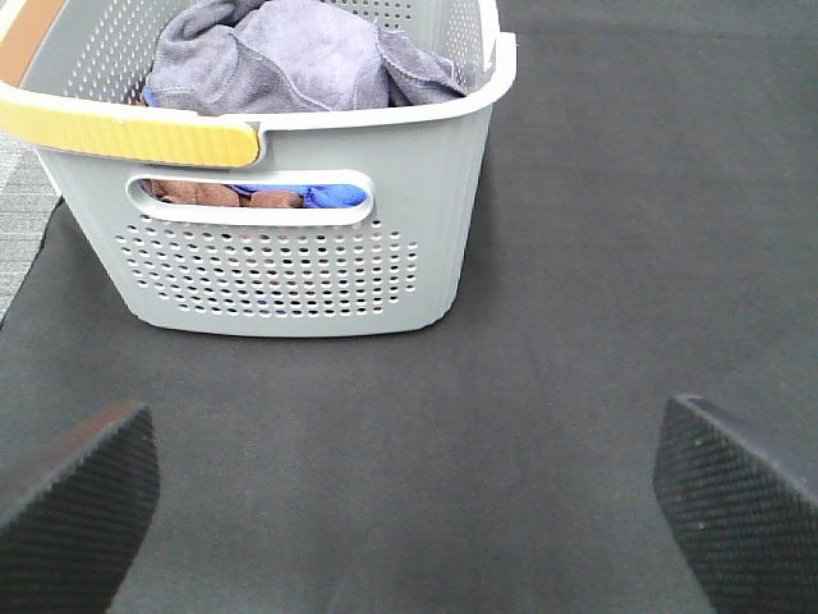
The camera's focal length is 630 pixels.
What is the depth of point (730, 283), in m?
0.474
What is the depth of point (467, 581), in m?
0.337
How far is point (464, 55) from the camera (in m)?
0.470
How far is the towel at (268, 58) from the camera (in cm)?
51.3
